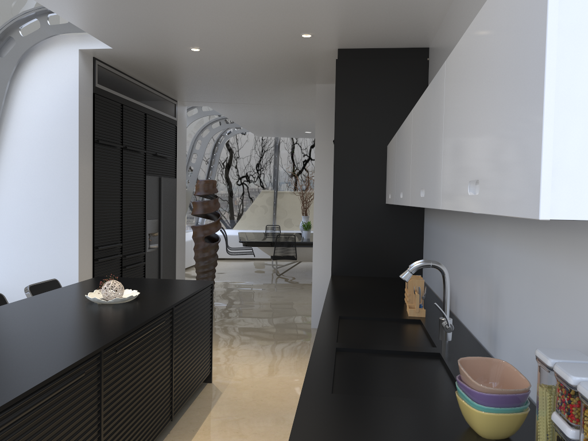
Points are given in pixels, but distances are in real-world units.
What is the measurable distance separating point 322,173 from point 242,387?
2.79 meters

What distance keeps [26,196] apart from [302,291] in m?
4.73

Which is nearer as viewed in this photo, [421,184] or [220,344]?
[421,184]

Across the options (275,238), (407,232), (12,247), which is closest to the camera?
(407,232)

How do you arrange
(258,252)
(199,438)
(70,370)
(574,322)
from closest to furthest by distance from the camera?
(574,322)
(70,370)
(199,438)
(258,252)

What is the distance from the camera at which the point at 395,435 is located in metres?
1.50

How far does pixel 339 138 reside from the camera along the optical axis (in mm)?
4587

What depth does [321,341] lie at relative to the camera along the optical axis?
2470 mm

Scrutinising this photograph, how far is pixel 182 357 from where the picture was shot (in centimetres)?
348

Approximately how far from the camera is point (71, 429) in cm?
210

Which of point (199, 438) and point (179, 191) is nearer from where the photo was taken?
point (199, 438)

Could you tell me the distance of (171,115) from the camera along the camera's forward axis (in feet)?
23.8

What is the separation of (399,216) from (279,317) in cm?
271

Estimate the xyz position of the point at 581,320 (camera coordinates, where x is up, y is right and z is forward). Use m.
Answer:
(-0.28, 0.81, 1.44)

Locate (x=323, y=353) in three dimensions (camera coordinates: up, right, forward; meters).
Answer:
(-0.60, 0.13, 2.29)

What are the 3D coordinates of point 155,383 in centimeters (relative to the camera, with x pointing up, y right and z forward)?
(-97, -82, 302)

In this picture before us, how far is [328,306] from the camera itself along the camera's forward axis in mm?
3298

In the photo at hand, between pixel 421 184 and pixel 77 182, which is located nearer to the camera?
pixel 421 184

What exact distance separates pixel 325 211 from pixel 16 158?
129 inches

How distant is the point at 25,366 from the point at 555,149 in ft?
6.72

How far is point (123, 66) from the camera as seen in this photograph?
5339mm

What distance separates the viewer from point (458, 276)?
10.1 feet

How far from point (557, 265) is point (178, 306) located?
7.96ft
